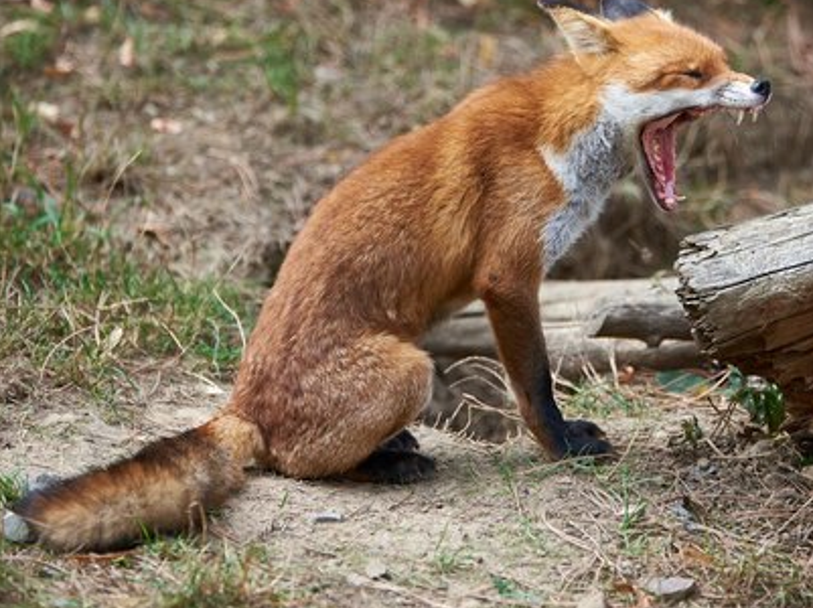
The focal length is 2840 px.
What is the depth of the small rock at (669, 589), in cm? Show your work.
Edges: (641, 587), (697, 583)
Real span: about 18.9 cm
Apparent span = sqrt((697 - 641)^2 + (587 - 583)^2) = 56 px
Depth = focal length * real span / apparent span = 2840 * 18.9 / 56 = 958.5 cm
